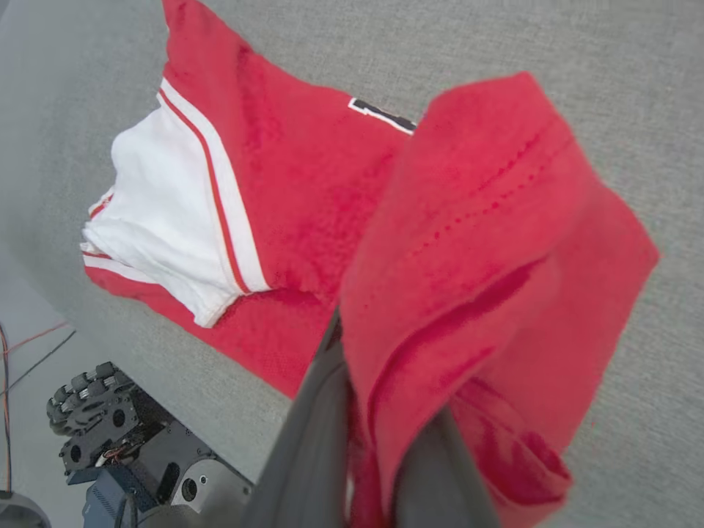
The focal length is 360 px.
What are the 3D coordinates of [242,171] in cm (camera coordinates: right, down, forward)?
(-5.7, -4.8, 18.6)

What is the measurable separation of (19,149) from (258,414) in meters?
0.340

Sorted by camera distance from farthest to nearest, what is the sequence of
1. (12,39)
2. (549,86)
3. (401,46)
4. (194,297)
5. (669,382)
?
(12,39), (194,297), (401,46), (549,86), (669,382)

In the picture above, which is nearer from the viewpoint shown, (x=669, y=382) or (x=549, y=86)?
(x=669, y=382)

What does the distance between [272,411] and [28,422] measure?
103.9cm

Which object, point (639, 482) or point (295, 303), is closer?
point (639, 482)

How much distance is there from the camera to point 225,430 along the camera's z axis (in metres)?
0.211

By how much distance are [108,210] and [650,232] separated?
27.8cm

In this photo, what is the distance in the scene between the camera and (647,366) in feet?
0.421

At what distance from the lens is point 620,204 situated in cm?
13.3

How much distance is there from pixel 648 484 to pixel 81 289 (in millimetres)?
338

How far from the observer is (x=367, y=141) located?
0.171 meters

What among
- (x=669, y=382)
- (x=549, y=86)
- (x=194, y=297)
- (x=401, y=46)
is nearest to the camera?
(x=669, y=382)

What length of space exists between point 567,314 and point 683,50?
11.5 centimetres

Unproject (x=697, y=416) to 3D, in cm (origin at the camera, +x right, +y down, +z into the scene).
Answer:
(12.2, 5.4, 12.1)

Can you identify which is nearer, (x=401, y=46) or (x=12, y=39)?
(x=401, y=46)

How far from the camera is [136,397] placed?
456 millimetres

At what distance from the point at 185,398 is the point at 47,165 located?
0.238 meters

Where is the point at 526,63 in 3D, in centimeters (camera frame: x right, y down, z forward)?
(7.6, -8.7, 15.4)

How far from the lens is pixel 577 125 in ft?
0.473

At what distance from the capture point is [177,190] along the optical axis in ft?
0.645

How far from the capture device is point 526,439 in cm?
12.0

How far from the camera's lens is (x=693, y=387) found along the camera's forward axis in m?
0.123
